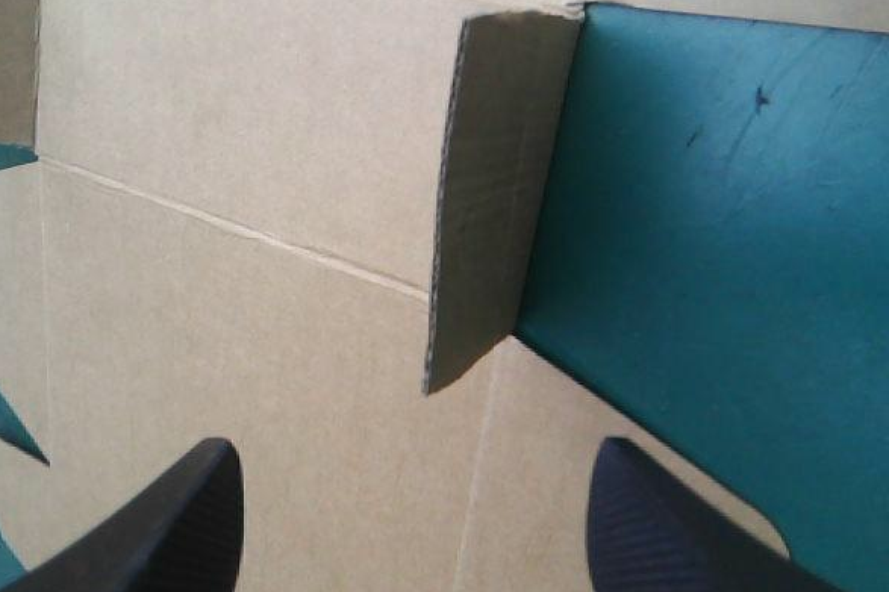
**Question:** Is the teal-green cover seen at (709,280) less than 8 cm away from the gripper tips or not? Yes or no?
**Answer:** no

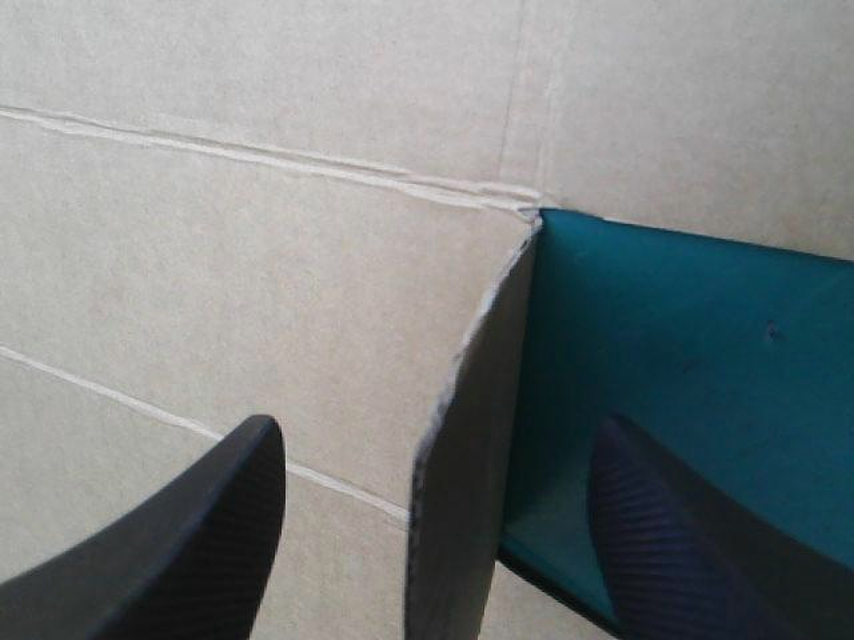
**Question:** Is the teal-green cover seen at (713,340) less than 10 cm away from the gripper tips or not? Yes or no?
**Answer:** yes

